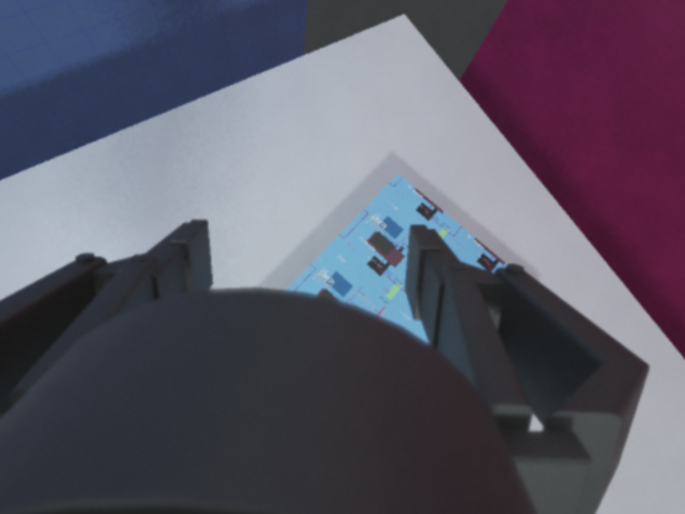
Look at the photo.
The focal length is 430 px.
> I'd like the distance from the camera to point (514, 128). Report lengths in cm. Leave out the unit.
57.1
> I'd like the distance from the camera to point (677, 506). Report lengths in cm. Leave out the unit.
28.5
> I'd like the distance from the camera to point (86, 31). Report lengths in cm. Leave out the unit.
39.5
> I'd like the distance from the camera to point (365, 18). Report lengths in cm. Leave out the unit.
112.8
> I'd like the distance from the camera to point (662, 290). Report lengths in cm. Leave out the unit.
51.5
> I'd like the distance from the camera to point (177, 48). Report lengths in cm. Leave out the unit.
47.6
